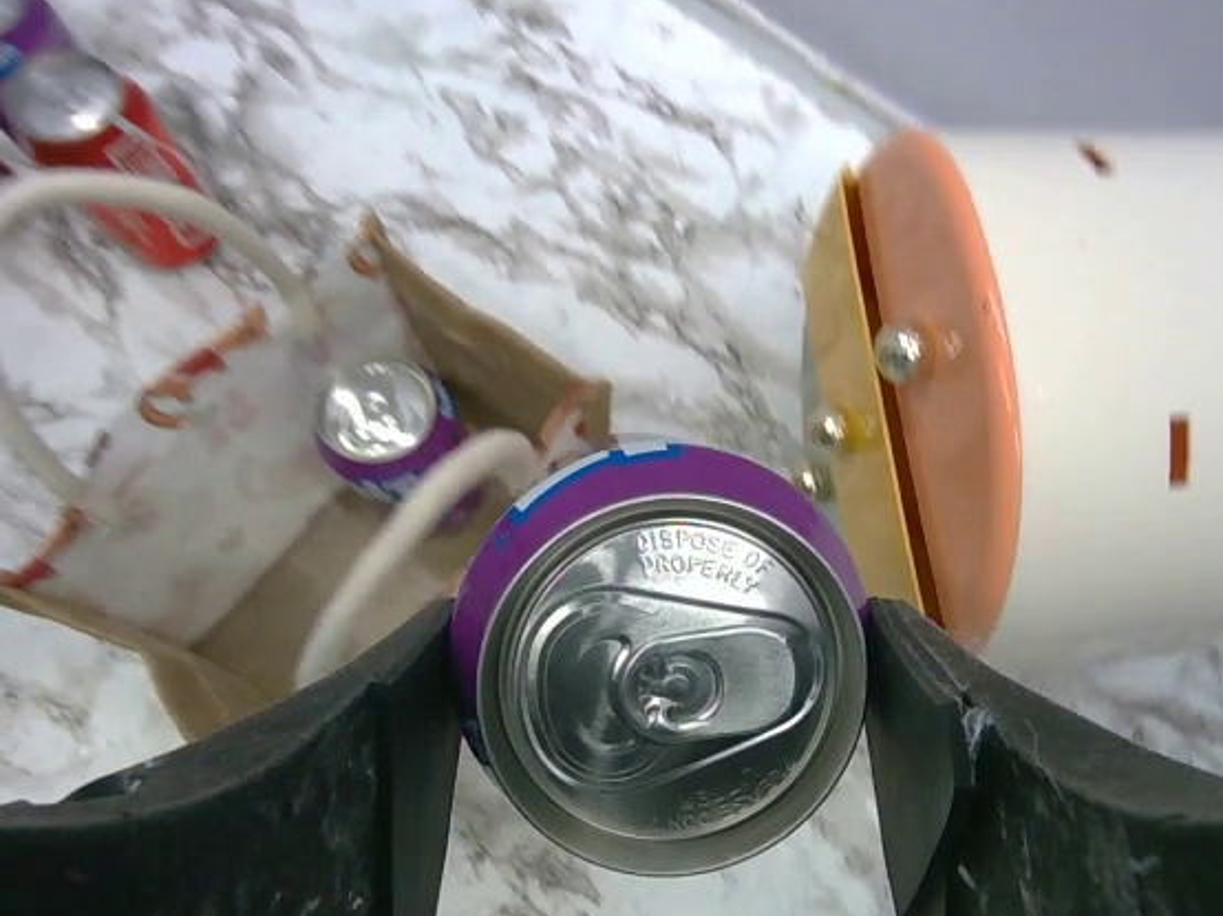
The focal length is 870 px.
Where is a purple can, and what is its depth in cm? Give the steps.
Position in the image: (385, 427)
Opposite edges: (335, 471), (431, 375)
Span in pixels = sqrt((431 - 335)**2 + (471 - 375)**2) = 136 px
Actual span ~ 6.2 cm
Distance = focal length * actual span / span in pixels = 870 * 6.2 / 136 = 39.7 cm
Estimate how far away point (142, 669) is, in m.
0.461
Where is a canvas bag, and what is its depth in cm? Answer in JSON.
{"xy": [208, 535], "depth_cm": 41.4}
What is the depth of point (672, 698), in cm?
11.9
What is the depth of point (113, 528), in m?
0.357
